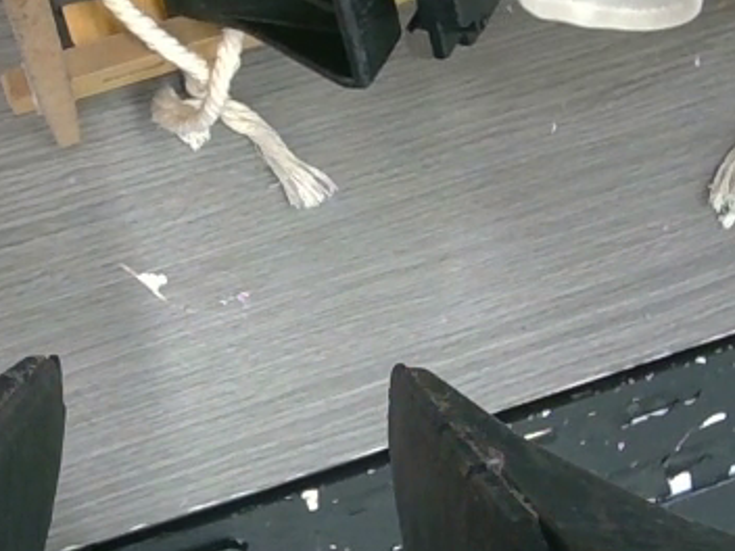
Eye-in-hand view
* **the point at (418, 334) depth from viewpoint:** 41 cm
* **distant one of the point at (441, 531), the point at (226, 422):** the point at (226, 422)
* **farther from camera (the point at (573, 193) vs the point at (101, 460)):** the point at (573, 193)
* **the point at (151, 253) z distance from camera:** 37 cm
